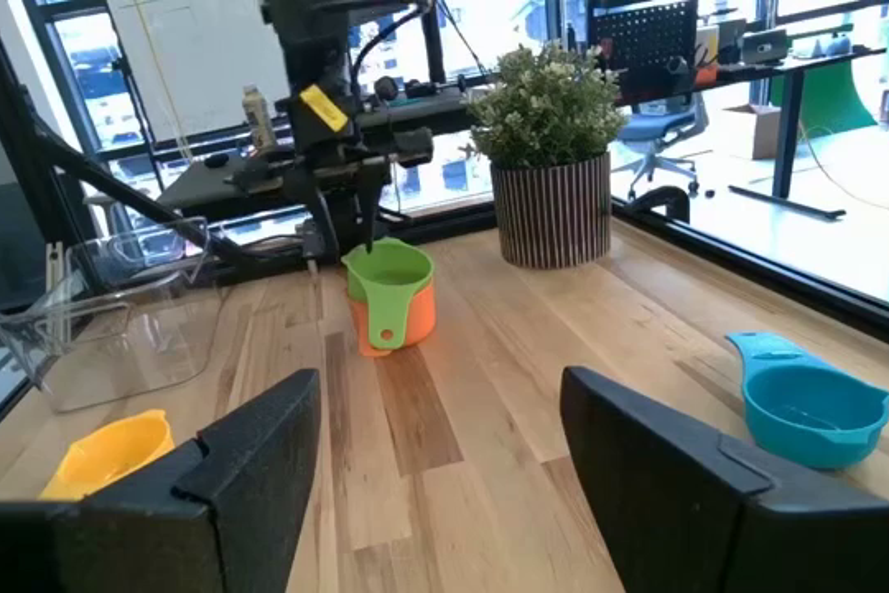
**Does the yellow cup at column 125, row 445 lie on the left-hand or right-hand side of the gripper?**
Confirmed: left.

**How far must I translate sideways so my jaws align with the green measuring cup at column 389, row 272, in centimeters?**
Probably 1.9 cm left.

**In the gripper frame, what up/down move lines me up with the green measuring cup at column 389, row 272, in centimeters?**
It's 10.2 cm down.

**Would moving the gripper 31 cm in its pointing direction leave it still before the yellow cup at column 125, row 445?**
no

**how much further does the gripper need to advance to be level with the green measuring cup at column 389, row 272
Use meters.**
Looks like 0.398 m.

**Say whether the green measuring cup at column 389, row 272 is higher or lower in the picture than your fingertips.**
In the picture, the green measuring cup at column 389, row 272 appears higher than the fingertips.

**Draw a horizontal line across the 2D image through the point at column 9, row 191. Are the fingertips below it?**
Yes.

